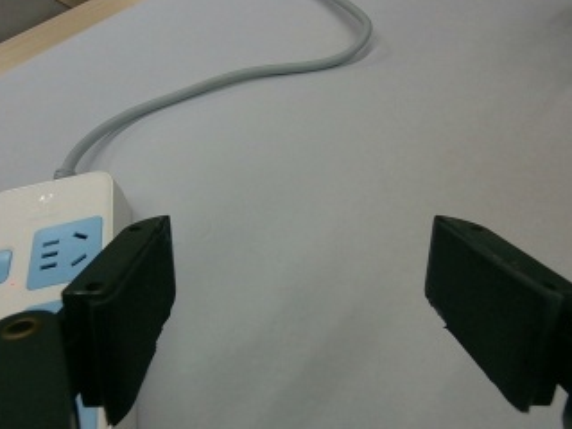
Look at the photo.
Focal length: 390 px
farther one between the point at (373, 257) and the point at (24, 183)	the point at (24, 183)
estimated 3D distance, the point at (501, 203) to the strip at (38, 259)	0.25 meters
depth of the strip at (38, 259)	0.18 meters
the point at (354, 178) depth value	0.24 meters
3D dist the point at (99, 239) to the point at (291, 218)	0.10 meters
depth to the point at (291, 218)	0.22 meters
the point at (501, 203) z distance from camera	0.23 meters
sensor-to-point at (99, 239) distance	0.18 meters
